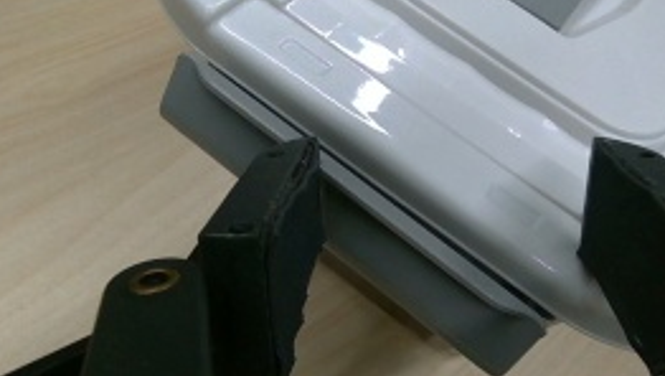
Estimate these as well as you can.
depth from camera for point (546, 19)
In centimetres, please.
About 13.5cm.
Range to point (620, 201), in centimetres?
The depth is 8.1cm.
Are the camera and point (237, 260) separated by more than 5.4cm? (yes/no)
yes
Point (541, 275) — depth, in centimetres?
About 9.2cm from the camera.
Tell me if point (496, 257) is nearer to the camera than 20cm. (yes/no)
yes
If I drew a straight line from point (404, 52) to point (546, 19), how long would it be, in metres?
Looks like 0.045m.
